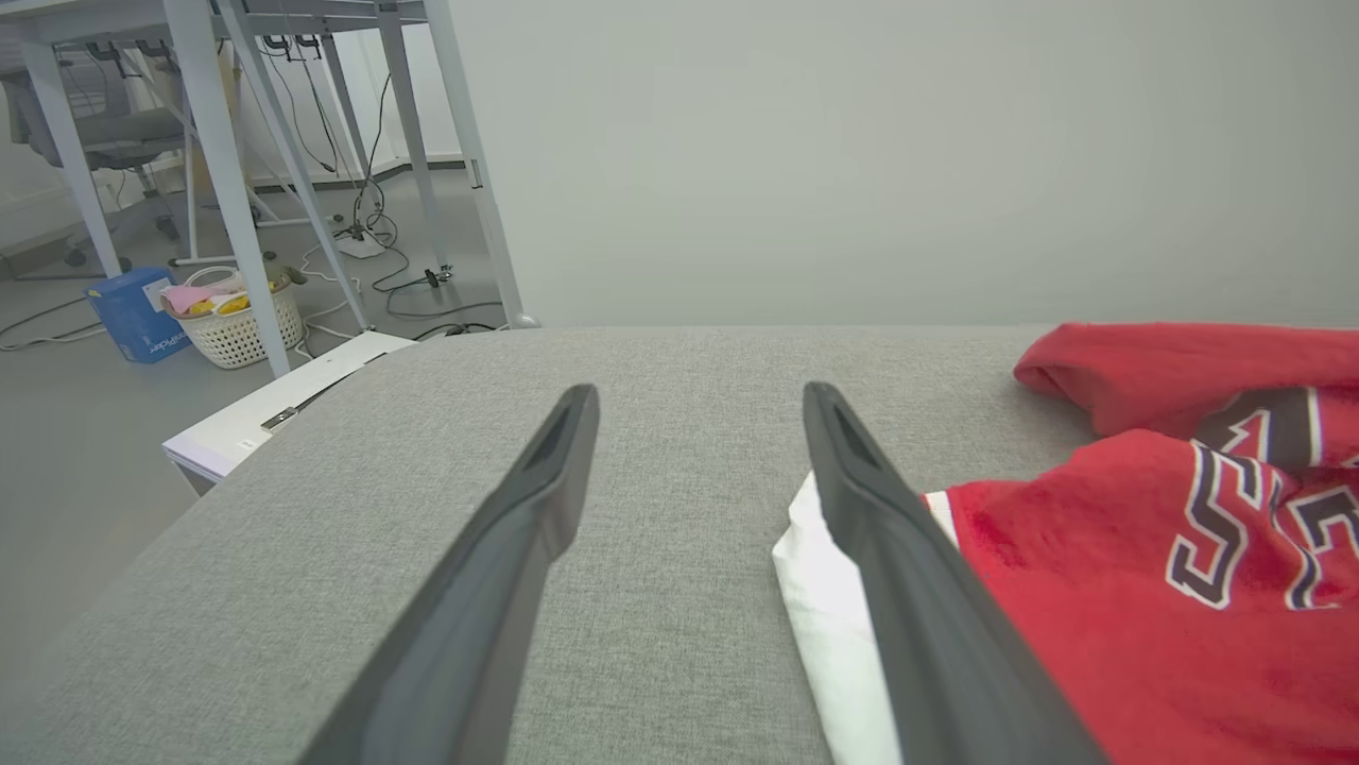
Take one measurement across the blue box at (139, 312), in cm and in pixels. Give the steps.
Physical size ≈ 21.3 cm
Edges: (124, 273), (159, 359)
Size in the image = √((159 - 124)² + (359 - 273)²) = 93 px
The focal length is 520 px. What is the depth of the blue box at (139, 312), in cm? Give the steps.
Depth = focal length · physical size / size in the image = 520 · 21.3 / 93 = 119.1 cm
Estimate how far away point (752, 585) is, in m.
0.215
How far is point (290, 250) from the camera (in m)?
1.898
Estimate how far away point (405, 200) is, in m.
2.329
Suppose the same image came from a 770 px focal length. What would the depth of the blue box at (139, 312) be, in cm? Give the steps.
Depth = focal length · physical size / size in the image = 770 · 21.3 / 93 = 176.4 cm
